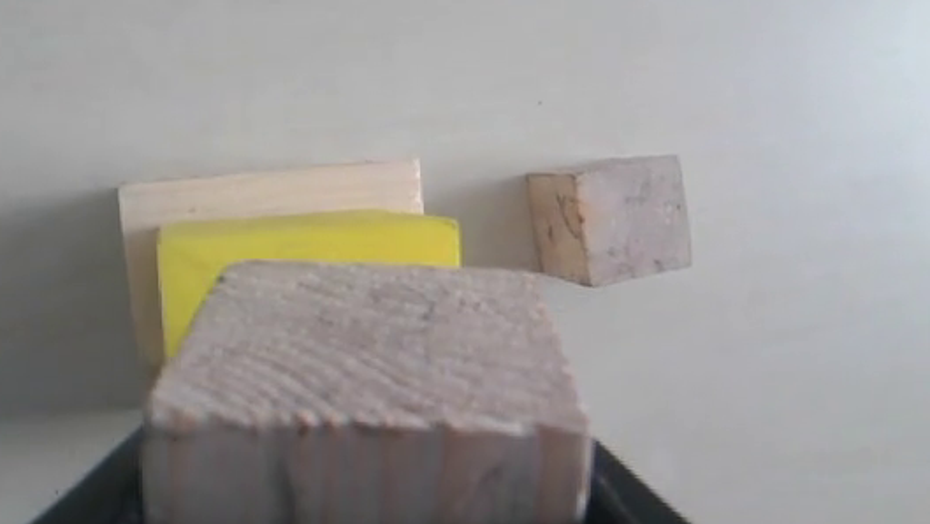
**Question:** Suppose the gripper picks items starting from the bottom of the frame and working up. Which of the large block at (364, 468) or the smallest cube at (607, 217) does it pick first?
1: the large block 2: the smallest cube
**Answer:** 1: the large block

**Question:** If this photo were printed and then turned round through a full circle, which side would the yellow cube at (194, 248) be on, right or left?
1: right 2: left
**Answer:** 2: left

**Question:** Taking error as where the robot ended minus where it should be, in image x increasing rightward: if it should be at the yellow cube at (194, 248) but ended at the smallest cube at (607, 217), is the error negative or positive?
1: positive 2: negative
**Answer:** 1: positive

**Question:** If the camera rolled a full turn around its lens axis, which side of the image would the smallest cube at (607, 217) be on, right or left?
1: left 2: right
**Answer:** 2: right

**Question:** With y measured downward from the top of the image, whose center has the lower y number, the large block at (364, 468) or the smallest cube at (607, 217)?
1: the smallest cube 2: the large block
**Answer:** 1: the smallest cube

